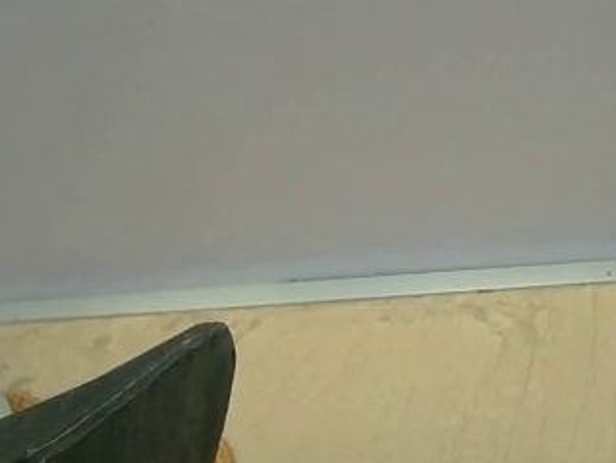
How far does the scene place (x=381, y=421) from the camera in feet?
1.73

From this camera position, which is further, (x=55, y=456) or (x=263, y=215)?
(x=263, y=215)

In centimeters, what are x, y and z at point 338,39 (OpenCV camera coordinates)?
(2.0, -11.7, 46.9)

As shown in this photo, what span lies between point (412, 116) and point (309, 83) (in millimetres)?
71

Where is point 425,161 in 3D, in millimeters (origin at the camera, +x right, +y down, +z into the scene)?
(84, -50, 537)

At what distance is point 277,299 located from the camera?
623 mm

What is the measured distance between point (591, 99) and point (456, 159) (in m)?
0.10

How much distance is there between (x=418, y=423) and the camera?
51.9cm

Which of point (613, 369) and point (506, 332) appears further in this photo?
point (506, 332)

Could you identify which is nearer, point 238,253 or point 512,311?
point 512,311

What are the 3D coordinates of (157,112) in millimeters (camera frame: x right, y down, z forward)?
(-97, -78, 527)

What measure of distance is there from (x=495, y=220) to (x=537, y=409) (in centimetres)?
15.1

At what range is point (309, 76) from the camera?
49.2 centimetres

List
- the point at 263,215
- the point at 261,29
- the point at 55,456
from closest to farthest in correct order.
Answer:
the point at 55,456 < the point at 261,29 < the point at 263,215

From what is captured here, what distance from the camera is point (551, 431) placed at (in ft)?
1.62

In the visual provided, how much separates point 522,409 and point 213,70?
0.30 m

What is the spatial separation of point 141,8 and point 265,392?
0.27 m

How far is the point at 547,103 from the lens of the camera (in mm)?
489

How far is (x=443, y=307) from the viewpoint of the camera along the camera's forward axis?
581 millimetres

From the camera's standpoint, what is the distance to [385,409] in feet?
1.75

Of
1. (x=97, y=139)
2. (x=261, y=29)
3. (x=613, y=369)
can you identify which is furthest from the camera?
(x=97, y=139)

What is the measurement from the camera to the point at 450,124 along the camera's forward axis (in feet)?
1.67

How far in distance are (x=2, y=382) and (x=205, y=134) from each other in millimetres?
256
